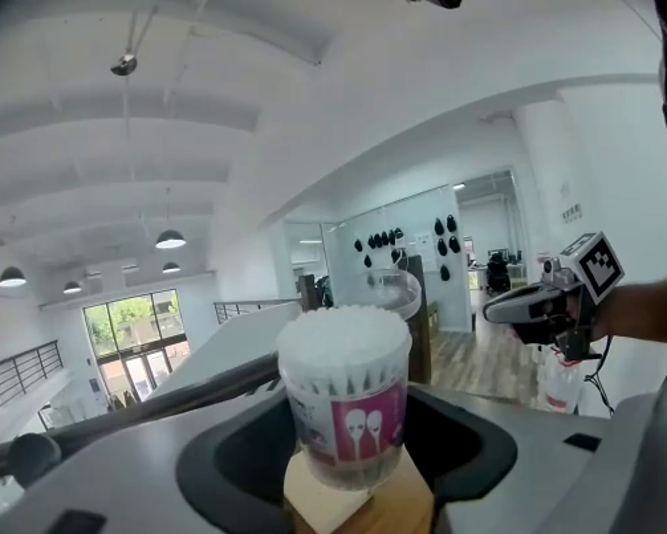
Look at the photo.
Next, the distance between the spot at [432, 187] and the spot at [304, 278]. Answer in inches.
Around 96.5 in

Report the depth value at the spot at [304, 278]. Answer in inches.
Around 91.9 in

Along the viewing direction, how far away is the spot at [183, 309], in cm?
Around 526.8 cm

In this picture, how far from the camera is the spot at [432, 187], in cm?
Around 292.0 cm

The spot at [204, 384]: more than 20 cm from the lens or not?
Yes

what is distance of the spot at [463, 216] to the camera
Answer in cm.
Around 560.2 cm

